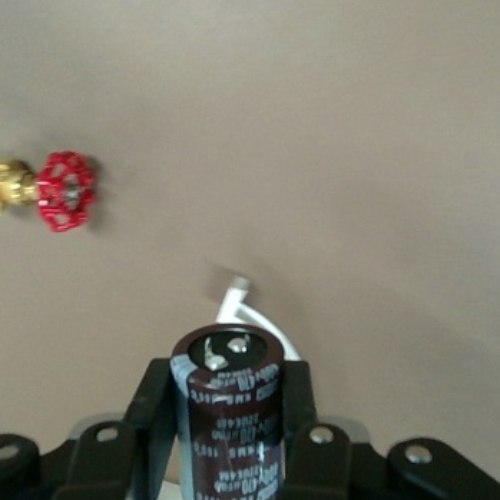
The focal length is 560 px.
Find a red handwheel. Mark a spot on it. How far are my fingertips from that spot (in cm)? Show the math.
Where the fingertips would meet: pixel (227, 410), depth ≈ 16.4 cm
Red handwheel: pixel (65, 181), depth ≈ 33.8 cm
Ahead = object depth − fingertip depth = 33.8 − 16.4 = 17.4 cm
Right of the fingertips ≈ -11.0 cm
Down from the fingertips ≈ -7.4 cm
Straight-line distance = √(ahead² + right² + down²) = √(17.4² + (-11.0)² + (-7.4)²) = 21.9 cm
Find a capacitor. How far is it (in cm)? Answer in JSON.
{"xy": [227, 366], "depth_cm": 14.3}
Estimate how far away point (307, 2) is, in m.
0.335
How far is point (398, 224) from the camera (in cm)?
35.4
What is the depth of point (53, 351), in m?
0.404
